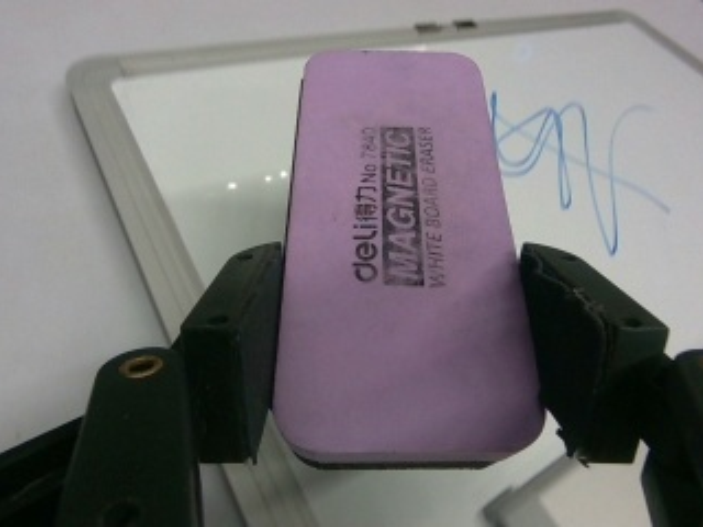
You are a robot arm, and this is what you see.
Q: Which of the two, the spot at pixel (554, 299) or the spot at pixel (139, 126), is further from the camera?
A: Probably the spot at pixel (139, 126).
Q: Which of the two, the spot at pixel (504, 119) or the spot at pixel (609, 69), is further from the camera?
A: Probably the spot at pixel (609, 69).
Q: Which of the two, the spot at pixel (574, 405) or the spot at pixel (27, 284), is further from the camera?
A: Probably the spot at pixel (27, 284).
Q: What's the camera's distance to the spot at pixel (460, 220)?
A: I'd estimate 99 millimeters.
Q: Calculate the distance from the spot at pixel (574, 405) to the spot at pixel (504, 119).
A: It's about 233 millimeters.
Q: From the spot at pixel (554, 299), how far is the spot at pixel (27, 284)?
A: ~169 millimeters
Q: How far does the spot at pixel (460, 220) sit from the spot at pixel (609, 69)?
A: Somewhere around 327 millimeters.
